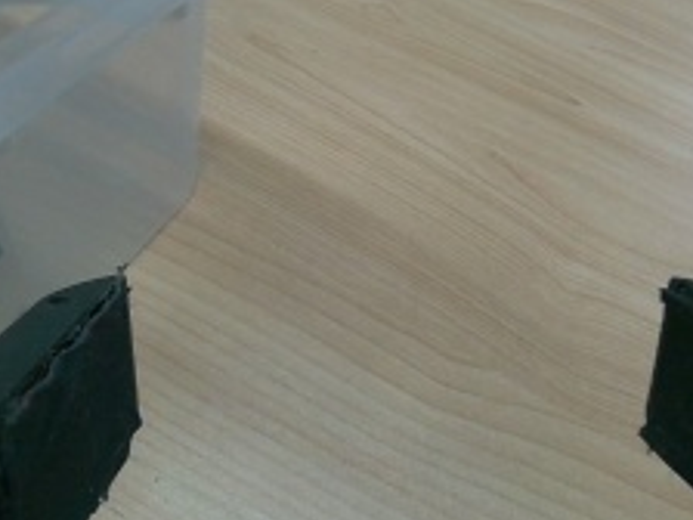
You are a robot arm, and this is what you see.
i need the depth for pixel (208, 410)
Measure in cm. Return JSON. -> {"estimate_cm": 19.7}
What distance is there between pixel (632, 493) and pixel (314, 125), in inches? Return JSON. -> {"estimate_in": 6.9}
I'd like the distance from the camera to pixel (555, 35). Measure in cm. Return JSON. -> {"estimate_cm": 33.4}
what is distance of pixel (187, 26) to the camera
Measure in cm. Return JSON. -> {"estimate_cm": 17.9}
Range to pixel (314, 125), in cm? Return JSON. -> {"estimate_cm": 27.2}
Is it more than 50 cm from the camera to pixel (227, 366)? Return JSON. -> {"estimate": false}
